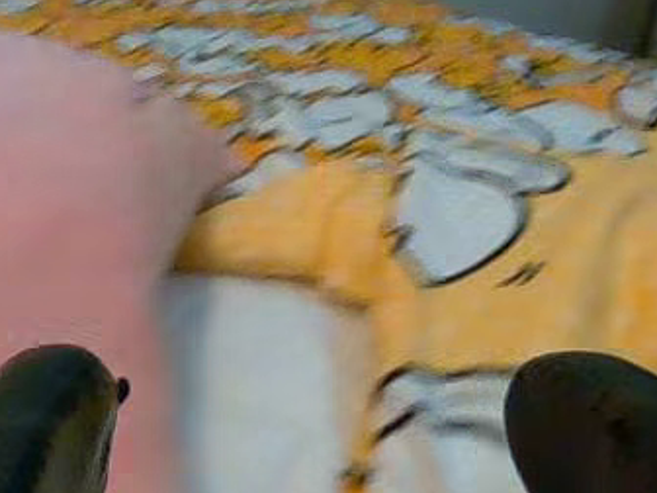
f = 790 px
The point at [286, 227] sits 0.489 meters from the camera.
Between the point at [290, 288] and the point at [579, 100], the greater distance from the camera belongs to the point at [579, 100].
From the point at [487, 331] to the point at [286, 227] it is 0.154 meters.
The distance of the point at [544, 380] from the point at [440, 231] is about 0.361 meters.
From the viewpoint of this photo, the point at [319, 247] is 0.476 meters away.
